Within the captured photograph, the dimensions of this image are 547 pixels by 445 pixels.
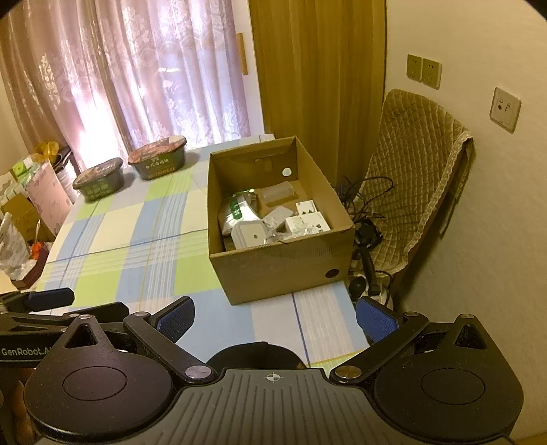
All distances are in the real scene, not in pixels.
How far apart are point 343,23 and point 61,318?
1029 millimetres

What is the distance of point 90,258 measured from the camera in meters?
0.556

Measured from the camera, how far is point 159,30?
1.090 m

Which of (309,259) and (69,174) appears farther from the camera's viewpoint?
(69,174)

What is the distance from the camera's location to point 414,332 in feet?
0.237

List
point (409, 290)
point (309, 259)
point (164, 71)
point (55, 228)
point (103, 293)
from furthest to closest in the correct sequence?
point (164, 71) → point (55, 228) → point (409, 290) → point (103, 293) → point (309, 259)

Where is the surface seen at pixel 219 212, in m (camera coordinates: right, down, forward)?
(-0.104, -0.049, 0.520)

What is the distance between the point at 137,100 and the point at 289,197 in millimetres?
1440

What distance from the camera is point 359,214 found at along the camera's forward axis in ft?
3.273

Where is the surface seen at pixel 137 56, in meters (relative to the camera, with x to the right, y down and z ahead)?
(-0.843, -1.141, 1.163)

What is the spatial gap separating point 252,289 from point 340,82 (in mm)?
822

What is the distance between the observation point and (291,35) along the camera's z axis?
2.164 feet

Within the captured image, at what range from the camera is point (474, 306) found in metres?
0.610

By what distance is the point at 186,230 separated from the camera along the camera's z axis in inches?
23.04

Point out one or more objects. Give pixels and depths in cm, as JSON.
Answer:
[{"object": "open cardboard box", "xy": [284, 267], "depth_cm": 38.2}, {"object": "padded chair", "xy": [417, 185], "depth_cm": 71.0}, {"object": "green-and-white pouch", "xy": [236, 209], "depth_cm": 50.8}]

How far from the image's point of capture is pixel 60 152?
50.52 inches

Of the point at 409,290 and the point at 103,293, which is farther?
the point at 409,290

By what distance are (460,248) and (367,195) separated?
0.477 meters
